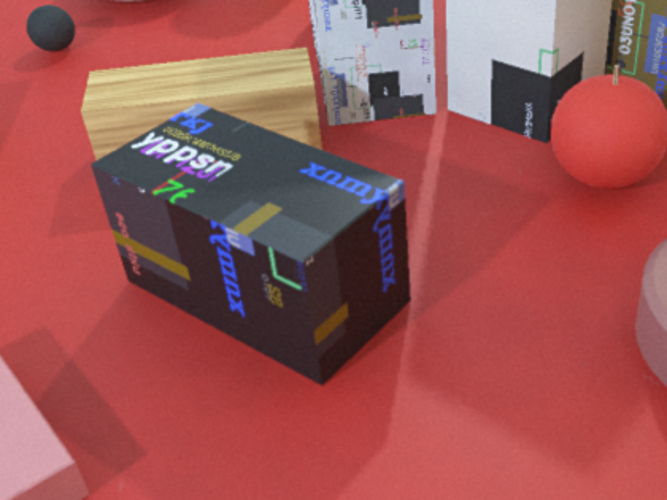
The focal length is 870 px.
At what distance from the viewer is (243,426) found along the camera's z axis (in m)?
0.365

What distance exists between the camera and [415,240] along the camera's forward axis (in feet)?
1.474

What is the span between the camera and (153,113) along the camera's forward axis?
1.618 feet

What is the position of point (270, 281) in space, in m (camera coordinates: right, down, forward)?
(-0.025, 0.013, 0.357)

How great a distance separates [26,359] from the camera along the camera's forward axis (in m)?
0.410

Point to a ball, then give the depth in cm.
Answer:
[50,27], 63.9 cm

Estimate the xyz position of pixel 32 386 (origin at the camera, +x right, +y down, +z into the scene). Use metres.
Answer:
(-0.129, 0.059, 0.396)

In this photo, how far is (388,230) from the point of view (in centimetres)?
37.4

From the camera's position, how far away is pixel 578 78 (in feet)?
1.674

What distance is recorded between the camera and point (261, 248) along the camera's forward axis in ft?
1.140

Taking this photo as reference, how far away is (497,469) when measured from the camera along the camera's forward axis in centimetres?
33.3
